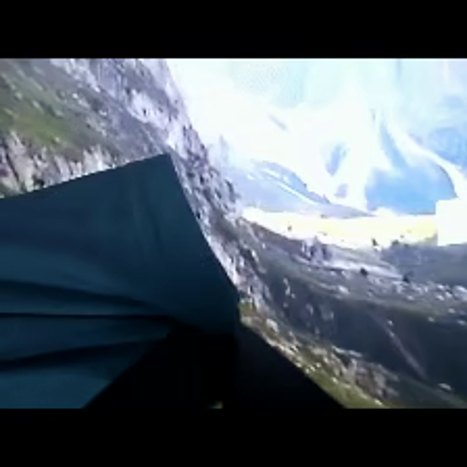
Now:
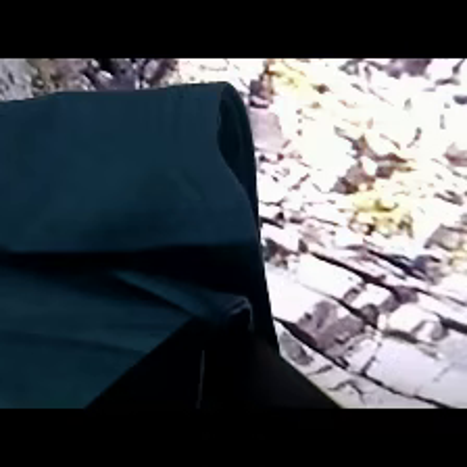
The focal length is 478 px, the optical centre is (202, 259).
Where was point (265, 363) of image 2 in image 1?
on the gripper
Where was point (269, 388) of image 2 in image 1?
on the gripper
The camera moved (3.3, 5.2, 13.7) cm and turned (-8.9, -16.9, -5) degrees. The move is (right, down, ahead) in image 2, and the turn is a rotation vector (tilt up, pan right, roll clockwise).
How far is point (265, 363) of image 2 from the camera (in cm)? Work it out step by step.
Match in image 1: it moves with the camera, so can't triangulate
Depth by eye ≈ 11.9 cm
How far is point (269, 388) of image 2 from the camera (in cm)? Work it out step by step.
Match in image 1: it moves with the camera, so can't triangulate
Depth by eye ≈ 10.6 cm
